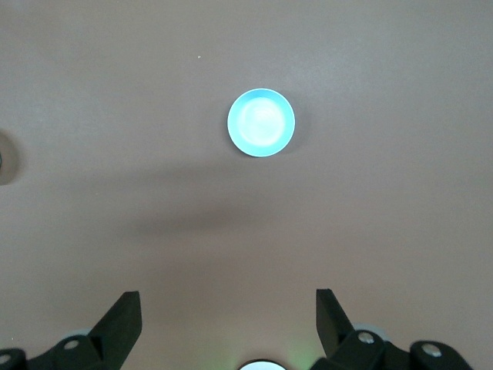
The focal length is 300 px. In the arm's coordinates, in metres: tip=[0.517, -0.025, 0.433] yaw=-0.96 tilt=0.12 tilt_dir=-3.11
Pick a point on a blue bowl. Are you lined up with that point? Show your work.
Blue bowl: at (260, 123)
Spot straight below the gripper: (254, 168)
Offset right in the picture ~ 0.011 m
Offset up in the picture ~ 0.087 m
Picture right, in the arm's axes = (cos(yaw), sin(yaw)) = (cos(-0.96), sin(-0.96)) = (0.574, -0.819)
Picture up, in the arm's axes = (-sin(yaw), cos(yaw)) = (0.819, 0.574)
Move = offset right * picture right + offset up * picture up = 0.011 * (0.574, -0.819) + 0.087 * (0.819, 0.574) = (0.078, 0.041) m
Goal = tip + move = (0.517, -0.025) + (0.078, 0.041) = (0.595, 0.016) m
Length of the move = sqrt(0.078**2 + 0.041**2) = 0.088 m
Lined up (within 0.02 m)? 0.088 >= 0.02, so no
